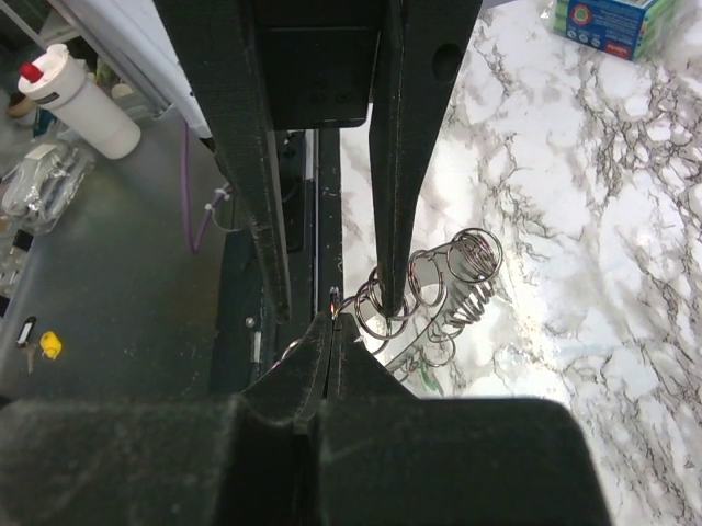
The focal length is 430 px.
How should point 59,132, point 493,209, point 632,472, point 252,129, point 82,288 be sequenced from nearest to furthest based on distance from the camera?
1. point 252,129
2. point 632,472
3. point 493,209
4. point 82,288
5. point 59,132

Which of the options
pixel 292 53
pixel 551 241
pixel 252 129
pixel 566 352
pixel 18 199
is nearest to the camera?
pixel 252 129

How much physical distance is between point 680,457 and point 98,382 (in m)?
0.610

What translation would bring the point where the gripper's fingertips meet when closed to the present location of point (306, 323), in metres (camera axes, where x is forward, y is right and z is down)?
(0.337, -0.047, 0.046)

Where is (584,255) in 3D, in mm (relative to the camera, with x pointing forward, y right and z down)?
(421, 227, -9)

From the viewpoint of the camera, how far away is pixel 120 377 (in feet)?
1.735

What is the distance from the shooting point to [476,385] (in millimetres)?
398

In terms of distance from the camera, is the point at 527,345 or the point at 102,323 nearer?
the point at 527,345

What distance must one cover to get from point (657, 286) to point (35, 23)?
9.691 feet

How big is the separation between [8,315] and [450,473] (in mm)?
819

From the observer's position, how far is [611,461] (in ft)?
1.117

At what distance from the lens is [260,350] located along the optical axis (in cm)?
48.4

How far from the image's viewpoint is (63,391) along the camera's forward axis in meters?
0.546

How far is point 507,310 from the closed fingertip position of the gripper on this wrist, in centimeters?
31.4

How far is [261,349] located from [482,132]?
37.1 cm

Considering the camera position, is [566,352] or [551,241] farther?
[551,241]

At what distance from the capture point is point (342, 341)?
4.44 inches

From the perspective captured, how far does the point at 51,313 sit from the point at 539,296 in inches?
25.79

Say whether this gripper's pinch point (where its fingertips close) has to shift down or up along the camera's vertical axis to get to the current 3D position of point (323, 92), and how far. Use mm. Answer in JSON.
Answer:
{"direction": "up", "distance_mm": 82}

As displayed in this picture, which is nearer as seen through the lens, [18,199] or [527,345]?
[527,345]

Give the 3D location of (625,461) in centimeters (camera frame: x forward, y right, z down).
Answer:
(33.7, 21.6, 15.6)

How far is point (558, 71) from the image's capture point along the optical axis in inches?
21.04

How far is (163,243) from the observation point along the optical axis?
2.011 ft

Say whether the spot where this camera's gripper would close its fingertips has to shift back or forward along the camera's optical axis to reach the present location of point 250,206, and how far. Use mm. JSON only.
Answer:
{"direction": "back", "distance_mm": 25}

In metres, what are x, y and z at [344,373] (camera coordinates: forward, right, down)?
(0.091, -0.002, 0.023)

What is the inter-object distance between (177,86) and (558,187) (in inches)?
15.95

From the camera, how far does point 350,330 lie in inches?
4.86
